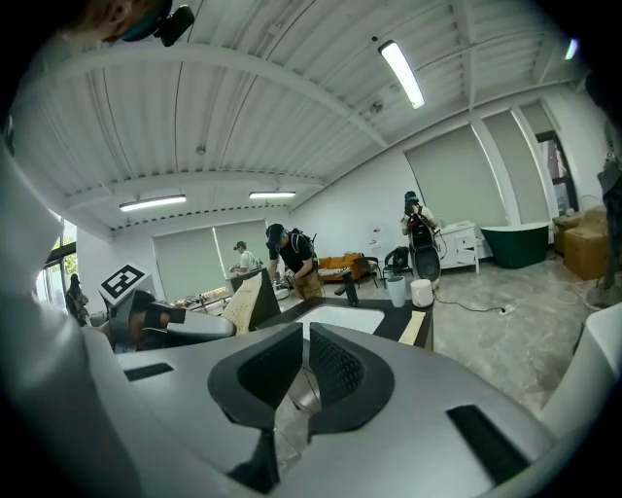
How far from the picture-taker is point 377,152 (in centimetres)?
263.6

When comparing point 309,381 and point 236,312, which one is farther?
point 309,381

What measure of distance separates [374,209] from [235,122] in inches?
123.19

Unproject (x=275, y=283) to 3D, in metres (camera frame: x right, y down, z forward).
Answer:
(-1.044, 1.114, 4.551)

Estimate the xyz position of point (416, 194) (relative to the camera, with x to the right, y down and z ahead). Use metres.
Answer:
(2.212, -1.118, 2.502)

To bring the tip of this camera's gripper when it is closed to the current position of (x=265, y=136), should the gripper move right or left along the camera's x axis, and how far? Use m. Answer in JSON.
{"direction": "left", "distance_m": 0.622}

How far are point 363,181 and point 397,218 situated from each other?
1194mm

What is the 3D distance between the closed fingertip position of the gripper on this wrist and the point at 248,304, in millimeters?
125

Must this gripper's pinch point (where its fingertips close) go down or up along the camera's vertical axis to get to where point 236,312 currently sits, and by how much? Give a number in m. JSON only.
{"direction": "down", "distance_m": 0.040}

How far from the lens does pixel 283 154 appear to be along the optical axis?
7.826 ft

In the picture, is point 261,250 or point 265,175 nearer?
point 265,175

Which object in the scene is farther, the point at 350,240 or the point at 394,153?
the point at 350,240

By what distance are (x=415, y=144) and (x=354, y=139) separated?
1324 mm

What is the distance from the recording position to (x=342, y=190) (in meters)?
3.707

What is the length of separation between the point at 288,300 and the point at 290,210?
3238 mm

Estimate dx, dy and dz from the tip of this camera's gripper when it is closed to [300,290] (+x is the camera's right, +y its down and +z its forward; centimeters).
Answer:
(-8.9, 48.3, 173.5)

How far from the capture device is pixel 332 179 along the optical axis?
3.627 m

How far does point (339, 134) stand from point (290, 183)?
148.6 cm

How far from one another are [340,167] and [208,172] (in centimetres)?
294.3

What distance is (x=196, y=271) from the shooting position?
3.459 metres

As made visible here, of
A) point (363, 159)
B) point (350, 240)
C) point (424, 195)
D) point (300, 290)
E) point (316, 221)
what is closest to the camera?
point (300, 290)

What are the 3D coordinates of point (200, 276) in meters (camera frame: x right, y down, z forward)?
(-2.982, 0.779, 3.506)

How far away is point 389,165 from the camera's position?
9.043ft

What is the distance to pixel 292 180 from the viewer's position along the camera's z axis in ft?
10.492

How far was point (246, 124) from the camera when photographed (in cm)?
149.8

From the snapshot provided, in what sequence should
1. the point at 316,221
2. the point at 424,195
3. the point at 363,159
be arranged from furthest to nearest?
the point at 316,221 → the point at 363,159 → the point at 424,195

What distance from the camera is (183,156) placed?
4.973ft
